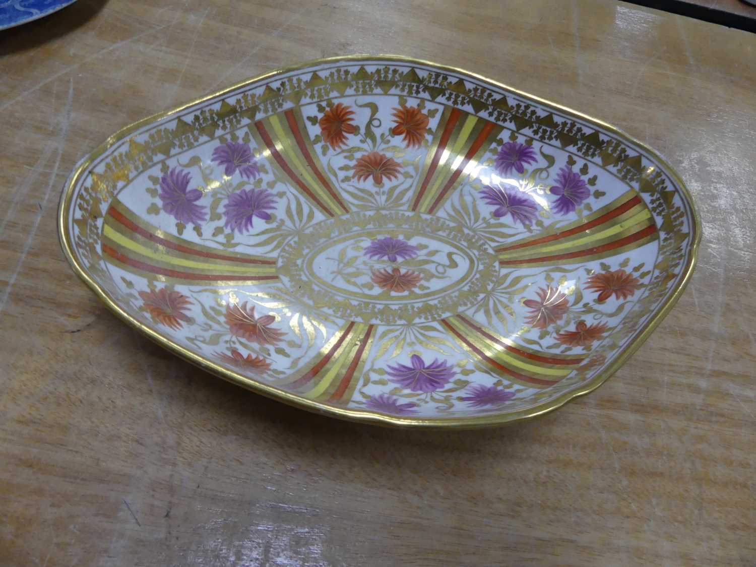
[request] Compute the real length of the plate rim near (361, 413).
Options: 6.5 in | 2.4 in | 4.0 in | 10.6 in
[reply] 10.6 in
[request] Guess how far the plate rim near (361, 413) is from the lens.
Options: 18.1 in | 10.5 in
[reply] 18.1 in
